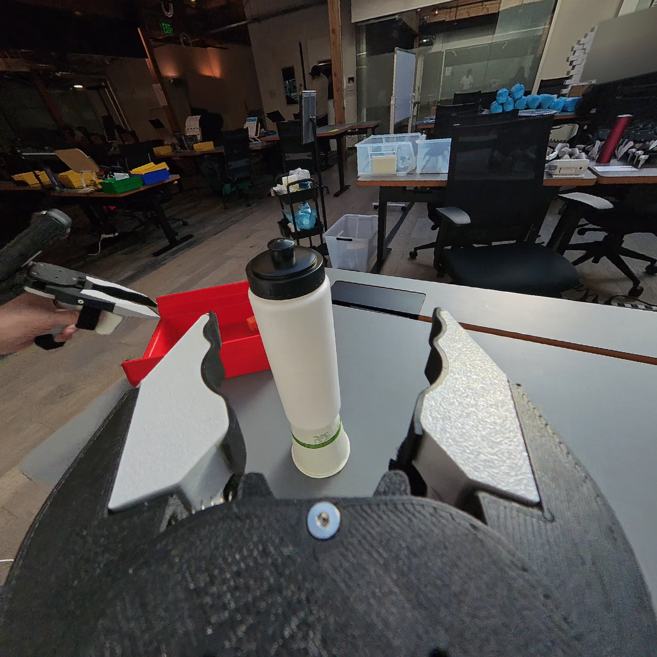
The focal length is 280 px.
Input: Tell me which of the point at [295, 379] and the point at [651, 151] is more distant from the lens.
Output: point at [651, 151]
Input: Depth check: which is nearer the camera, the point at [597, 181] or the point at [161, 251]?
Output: point at [597, 181]
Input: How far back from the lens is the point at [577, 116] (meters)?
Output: 2.83
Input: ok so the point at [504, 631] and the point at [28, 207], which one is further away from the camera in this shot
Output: point at [28, 207]
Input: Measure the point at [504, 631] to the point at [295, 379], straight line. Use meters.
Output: 0.24
